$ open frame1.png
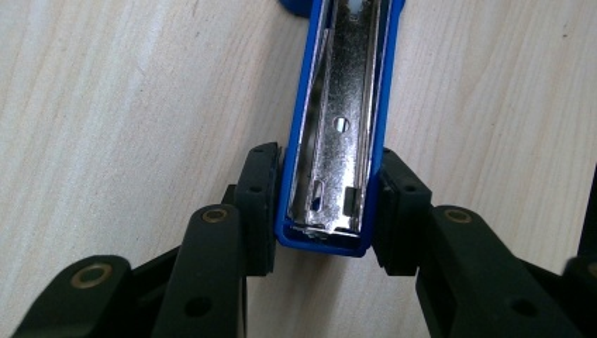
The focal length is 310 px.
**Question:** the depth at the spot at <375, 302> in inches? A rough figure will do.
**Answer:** Approx. 4 in.

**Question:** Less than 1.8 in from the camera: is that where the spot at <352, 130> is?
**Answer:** No.

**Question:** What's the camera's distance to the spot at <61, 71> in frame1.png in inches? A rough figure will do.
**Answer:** Approx. 4 in.

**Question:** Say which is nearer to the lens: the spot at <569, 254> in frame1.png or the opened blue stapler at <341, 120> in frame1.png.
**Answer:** The opened blue stapler at <341, 120> in frame1.png.

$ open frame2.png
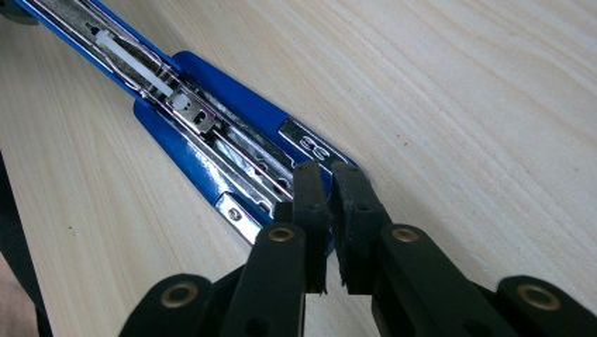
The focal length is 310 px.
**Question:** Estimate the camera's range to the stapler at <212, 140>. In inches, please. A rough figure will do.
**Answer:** Approx. 6 in.

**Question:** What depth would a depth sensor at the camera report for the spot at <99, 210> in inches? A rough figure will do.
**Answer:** Approx. 7 in.

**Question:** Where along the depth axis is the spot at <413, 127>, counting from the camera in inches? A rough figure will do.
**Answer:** Approx. 5 in.

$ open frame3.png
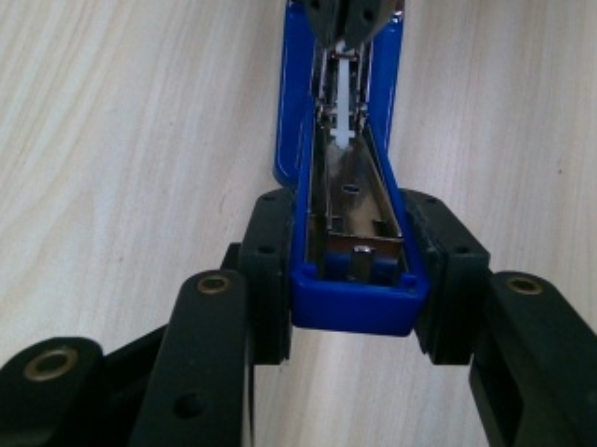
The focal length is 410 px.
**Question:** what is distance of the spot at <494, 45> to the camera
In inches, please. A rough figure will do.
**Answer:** Approx. 8 in.

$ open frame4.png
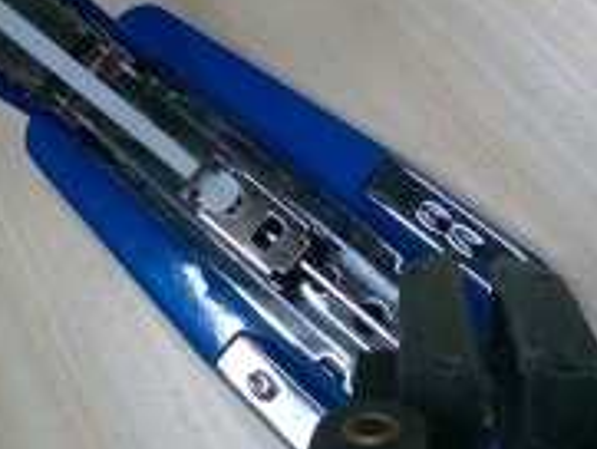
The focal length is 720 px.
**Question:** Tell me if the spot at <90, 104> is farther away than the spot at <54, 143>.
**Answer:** No.

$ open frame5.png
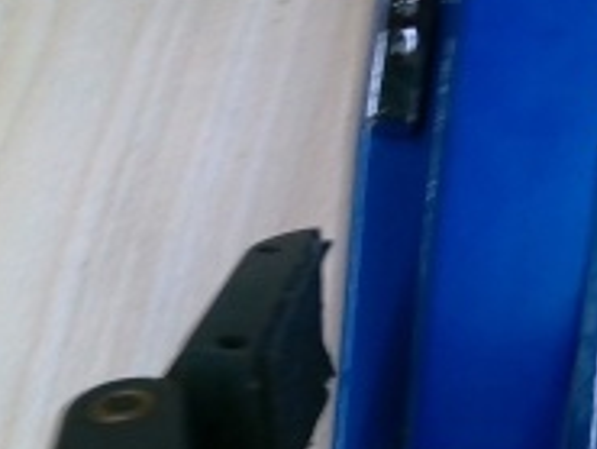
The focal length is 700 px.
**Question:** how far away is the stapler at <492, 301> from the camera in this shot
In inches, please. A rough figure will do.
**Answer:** Approx. 4 in.

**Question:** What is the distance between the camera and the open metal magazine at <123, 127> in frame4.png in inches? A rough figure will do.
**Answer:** Approx. 6 in.

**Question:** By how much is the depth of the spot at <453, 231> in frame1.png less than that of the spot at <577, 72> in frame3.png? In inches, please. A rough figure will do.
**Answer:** 5 in.

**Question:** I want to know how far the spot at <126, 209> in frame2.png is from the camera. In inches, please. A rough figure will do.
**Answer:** Approx. 7 in.

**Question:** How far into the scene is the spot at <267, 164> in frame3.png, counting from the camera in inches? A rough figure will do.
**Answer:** Approx. 7 in.

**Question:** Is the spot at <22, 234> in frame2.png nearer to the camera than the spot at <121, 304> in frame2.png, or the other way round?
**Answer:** The spot at <121, 304> in frame2.png.

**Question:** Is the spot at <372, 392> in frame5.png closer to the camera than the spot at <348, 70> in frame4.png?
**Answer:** Yes.

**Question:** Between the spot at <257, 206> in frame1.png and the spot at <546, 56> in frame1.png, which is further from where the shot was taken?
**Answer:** The spot at <546, 56> in frame1.png.

